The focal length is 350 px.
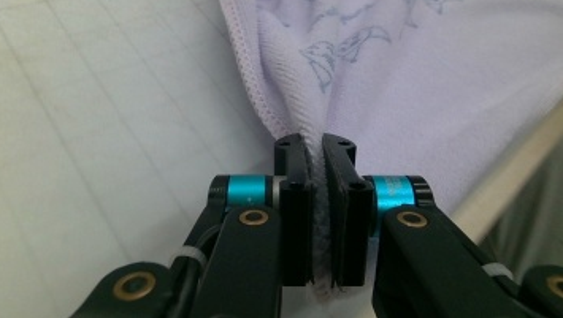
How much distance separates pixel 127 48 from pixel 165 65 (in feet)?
0.058

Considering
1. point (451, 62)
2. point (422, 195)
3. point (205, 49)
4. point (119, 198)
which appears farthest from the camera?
point (451, 62)

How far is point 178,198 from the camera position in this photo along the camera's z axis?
11.4cm

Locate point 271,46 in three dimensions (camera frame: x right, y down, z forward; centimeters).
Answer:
(-0.4, -4.6, 13.8)

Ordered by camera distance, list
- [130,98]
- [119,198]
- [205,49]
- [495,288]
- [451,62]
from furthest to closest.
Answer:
[451,62] > [205,49] > [130,98] > [119,198] > [495,288]

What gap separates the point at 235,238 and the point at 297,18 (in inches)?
5.56

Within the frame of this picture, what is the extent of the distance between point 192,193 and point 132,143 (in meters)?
0.028

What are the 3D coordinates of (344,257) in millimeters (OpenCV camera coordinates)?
(15, 23, 81)

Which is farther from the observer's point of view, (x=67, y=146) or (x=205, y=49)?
(x=205, y=49)

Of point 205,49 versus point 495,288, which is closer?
point 495,288

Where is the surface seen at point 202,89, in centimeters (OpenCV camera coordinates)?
(-3.3, -2.9, 14.0)

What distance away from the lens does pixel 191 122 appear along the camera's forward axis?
13.0 cm

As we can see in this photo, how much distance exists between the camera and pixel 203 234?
7.3 centimetres

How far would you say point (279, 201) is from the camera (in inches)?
3.14

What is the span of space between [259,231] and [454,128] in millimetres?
143

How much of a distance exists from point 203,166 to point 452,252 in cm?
8.5

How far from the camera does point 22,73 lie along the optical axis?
122 mm

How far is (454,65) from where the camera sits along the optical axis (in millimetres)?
202

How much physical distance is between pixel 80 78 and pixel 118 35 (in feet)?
0.091

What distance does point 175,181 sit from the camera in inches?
4.58

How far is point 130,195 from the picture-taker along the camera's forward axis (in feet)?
0.360

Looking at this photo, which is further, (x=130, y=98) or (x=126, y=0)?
(x=126, y=0)

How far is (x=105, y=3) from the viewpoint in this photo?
0.493 feet
